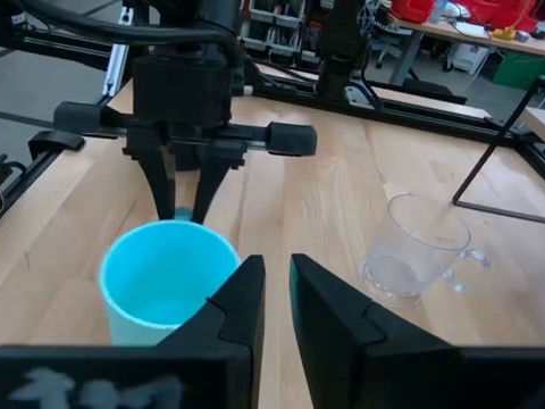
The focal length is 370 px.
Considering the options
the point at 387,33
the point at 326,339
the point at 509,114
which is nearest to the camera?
the point at 326,339

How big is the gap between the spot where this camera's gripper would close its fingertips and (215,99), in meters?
0.13

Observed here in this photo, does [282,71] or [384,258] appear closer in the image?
[384,258]

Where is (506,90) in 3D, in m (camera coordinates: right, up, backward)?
(2.214, 1.084, -3.672)

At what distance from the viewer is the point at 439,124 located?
27.56 inches

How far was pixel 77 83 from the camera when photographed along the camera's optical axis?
2.30m

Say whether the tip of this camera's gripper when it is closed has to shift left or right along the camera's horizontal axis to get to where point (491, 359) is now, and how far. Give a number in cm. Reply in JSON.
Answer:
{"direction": "right", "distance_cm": 2.0}

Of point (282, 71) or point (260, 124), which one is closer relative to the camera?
point (260, 124)

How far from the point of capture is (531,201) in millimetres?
578

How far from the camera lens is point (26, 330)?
0.26 m

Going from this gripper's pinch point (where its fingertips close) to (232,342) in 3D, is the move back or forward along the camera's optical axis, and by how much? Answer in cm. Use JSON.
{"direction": "back", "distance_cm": 5.2}

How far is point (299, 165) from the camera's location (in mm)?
519

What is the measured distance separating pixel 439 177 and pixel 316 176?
20.5 centimetres

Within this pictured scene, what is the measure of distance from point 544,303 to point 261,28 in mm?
2035

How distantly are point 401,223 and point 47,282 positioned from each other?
12.87 inches

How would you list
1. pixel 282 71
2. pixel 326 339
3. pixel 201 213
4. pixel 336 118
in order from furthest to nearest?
pixel 282 71 → pixel 336 118 → pixel 201 213 → pixel 326 339

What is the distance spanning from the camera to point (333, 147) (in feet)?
1.91

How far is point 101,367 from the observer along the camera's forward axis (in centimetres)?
3.3

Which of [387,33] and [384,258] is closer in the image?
[384,258]

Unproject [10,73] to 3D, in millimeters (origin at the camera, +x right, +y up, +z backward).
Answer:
(-1694, 851, -2216)

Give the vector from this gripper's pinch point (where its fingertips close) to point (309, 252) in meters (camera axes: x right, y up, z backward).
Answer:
(0.037, -0.031, -0.279)

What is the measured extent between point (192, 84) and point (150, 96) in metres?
0.03

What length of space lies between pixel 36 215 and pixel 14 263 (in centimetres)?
6.2

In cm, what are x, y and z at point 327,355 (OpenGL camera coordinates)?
(1.1, -3.0, -7.3)

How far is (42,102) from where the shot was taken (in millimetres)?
2016

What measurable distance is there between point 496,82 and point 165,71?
4.40 metres

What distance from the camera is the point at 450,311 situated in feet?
1.21
